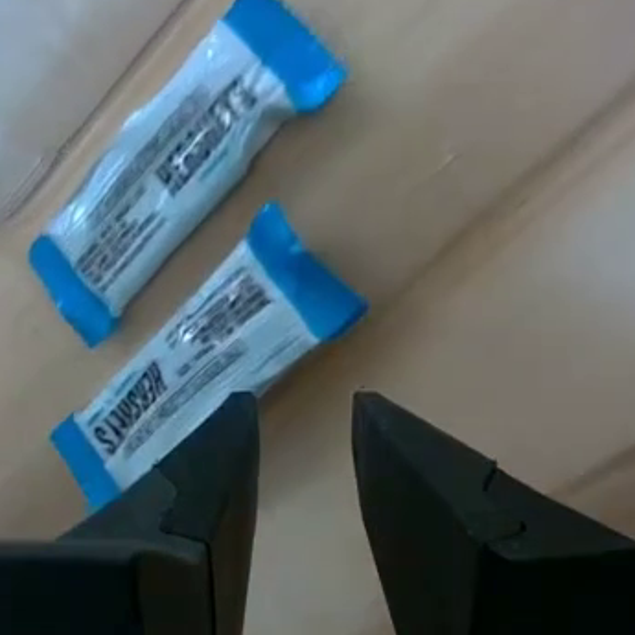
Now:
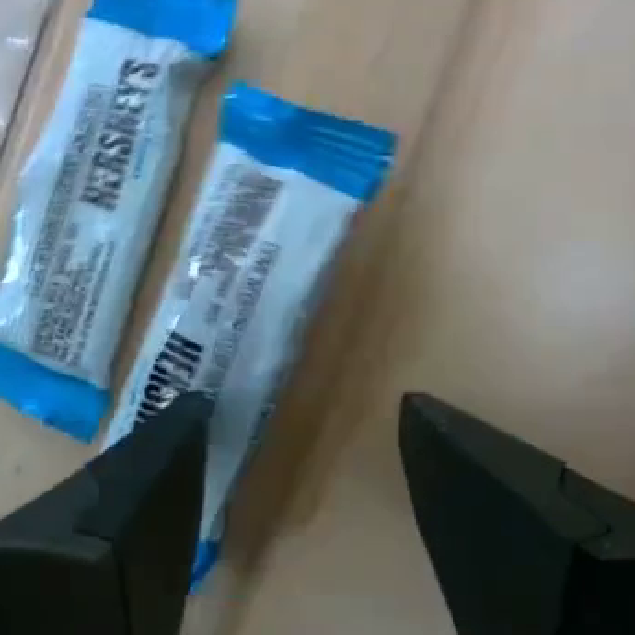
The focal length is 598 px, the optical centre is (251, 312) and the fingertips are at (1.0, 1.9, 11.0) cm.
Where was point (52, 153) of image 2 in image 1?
[149, 125]
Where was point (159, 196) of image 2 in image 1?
[209, 204]
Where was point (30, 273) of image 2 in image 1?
[95, 208]
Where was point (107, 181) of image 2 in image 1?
[178, 171]
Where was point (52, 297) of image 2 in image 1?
[104, 235]
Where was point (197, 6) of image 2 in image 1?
[314, 56]
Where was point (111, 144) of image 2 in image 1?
[194, 143]
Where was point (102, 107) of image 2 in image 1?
[200, 108]
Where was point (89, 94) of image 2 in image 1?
[194, 92]
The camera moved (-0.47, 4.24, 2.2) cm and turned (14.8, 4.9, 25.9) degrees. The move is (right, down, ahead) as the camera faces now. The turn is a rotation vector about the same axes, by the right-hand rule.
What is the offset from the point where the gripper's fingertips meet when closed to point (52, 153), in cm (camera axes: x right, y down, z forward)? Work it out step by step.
In image 1: (149, 125)
Lens distortion: small
Without the rotation = (149, 125) rotated by (-14.8, -4.9, -25.9) degrees = (64, 351)
Shift in y = 351 - 153 = 198 px
Pixels from centre = 351 - 312 = 39 px
Depth = (focal length * move down - pixels from centre * move ahead) / shift = (598 * 4.24 - 39 * 2.2) / 198 = (2535.52 - 85.8) / 198 = 2449.72 / 198 = 12.4 cm
Right of the camera = (x - centre x) * depth / focal length = (52 - 251) * 12.4 / 598 = -4.1 cm
Down from the camera = (y - centre y) * depth / focal length = (153 - 312) * 12.4 / 598 = -3.3 cm
Offset = (right, down, depth) - fingertips = (-4.1, -3.3, 12.4) - (1.0, 1.9, 11.0) = (-5.1, -5.2, 1.4) cm
Would the fingertips close on that exact spot? no
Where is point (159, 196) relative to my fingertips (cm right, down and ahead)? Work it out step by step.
In image 1: (209, 204)
Lens distortion: small
Without the rotation = (209, 204) rotated by (-14.8, -4.9, -25.9) degrees = (150, 395)
Shift in y = 395 - 196 = 199 px
Pixels from centre = 395 - 312 = 83 px
Depth = (focal length * move down - pixels from centre * move ahead) / shift = (598 * 4.24 - 83 * 2.2) / 199 = (2535.52 - 182.6) / 199 = 2352.92 / 199 = 11.8 cm
Right of the camera = (x - centre x) * depth / focal length = (159 - 251) * 11.8 / 598 = -1.8 cm
Down from the camera = (y - centre y) * depth / focal length = (196 - 312) * 11.8 / 598 = -2.3 cm
Offset = (right, down, depth) - fingertips = (-1.8, -2.3, 11.8) - (1.0, 1.9, 11.0) = (-2.8, -4.2, 0.8) cm
Would the fingertips close on that exact spot? no
